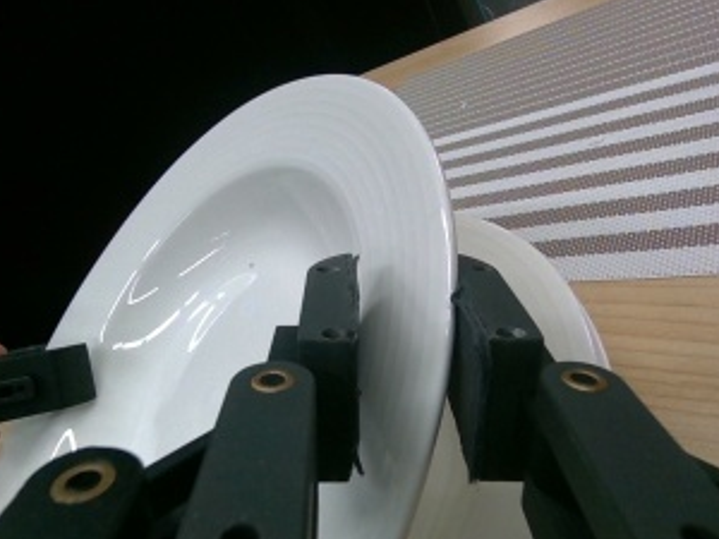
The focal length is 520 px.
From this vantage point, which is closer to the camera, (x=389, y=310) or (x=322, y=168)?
(x=389, y=310)

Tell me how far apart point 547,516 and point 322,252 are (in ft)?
0.392

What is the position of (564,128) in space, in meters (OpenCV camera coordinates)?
(0.114, -0.079, 0.289)

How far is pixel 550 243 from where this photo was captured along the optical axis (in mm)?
226

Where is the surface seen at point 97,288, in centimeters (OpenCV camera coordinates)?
(-12.0, 0.9, 23.6)

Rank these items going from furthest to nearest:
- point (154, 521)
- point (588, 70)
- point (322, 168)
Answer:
point (588, 70)
point (322, 168)
point (154, 521)

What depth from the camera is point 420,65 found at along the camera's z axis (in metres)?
0.530

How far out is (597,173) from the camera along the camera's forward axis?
0.243 m

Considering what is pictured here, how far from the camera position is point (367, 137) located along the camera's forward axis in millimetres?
141

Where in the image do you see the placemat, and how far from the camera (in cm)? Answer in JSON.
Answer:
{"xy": [677, 161], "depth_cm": 22.0}

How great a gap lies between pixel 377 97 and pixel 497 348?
9.1cm

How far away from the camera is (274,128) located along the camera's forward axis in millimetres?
191

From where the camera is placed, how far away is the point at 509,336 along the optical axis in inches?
2.98

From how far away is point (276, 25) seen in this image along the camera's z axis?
144.2cm

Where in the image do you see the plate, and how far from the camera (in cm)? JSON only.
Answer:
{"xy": [245, 269], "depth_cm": 20.9}

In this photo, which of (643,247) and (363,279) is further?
(643,247)

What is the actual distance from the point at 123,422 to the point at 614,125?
0.880 feet

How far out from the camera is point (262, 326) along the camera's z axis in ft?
0.624

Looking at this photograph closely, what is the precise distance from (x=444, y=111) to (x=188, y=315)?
26.9 cm
